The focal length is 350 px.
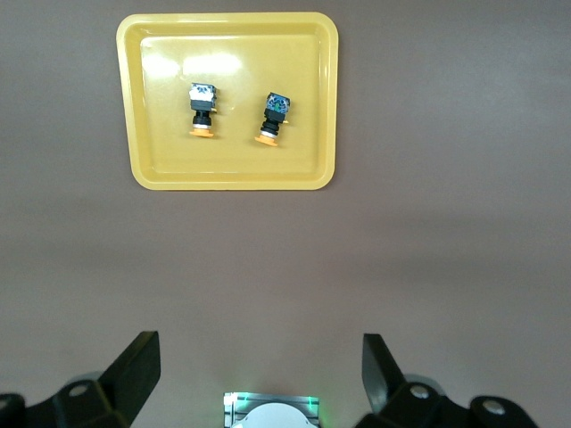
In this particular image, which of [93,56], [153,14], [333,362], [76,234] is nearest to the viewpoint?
[153,14]

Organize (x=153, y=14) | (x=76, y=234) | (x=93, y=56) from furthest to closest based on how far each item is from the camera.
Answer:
(x=76, y=234) > (x=93, y=56) > (x=153, y=14)

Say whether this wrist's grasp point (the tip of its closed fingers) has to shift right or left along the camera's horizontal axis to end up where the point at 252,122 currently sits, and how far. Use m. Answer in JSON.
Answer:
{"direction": "left", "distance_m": 0.047}

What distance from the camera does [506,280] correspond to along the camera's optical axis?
2.065ft

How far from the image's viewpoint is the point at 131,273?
64.3cm

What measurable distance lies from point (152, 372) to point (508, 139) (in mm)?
630

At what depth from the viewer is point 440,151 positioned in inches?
22.64

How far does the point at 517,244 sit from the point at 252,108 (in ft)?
1.71

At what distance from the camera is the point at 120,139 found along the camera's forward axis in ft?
1.91

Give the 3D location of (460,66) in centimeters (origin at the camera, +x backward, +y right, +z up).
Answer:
(-54.2, 27.4, 23.6)

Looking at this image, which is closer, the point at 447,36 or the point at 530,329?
the point at 447,36

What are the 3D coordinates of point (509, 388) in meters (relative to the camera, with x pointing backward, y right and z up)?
(-0.687, 0.446, -0.348)

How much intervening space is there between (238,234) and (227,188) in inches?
3.59

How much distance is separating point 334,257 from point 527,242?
13.62 inches

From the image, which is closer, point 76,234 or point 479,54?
point 479,54

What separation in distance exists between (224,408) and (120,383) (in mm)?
699

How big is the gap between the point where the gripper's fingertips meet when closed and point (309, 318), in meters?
0.52

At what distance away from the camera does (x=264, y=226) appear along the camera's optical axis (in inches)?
24.19

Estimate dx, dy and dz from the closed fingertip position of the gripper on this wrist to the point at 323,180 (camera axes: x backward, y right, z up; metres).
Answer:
(-0.405, 0.069, 0.117)

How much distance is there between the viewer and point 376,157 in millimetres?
580

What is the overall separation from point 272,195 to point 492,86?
0.40 metres

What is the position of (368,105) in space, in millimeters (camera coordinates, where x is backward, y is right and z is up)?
(-560, 130, 179)

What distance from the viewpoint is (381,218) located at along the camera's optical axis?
0.61 meters

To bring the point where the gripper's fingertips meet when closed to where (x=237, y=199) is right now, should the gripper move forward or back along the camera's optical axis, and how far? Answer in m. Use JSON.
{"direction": "forward", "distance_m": 0.440}

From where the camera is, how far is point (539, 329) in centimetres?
65.3

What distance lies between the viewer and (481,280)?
0.63m

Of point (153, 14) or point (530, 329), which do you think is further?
point (530, 329)
